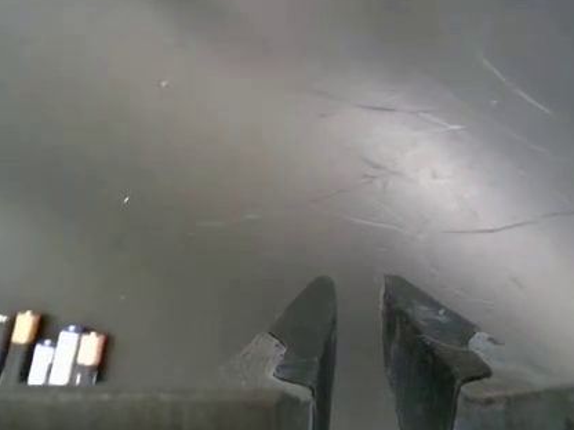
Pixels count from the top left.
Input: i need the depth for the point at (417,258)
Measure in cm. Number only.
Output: 20.4
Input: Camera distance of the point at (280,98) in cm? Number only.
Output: 23.1
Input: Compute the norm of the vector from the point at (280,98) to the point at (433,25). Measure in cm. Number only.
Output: 8.4
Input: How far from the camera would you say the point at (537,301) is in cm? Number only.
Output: 18.9
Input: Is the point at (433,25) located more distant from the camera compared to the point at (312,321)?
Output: yes
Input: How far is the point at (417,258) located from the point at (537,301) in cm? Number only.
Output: 5.4
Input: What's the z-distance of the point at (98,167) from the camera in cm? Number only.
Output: 25.0
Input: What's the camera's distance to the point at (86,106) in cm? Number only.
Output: 25.8
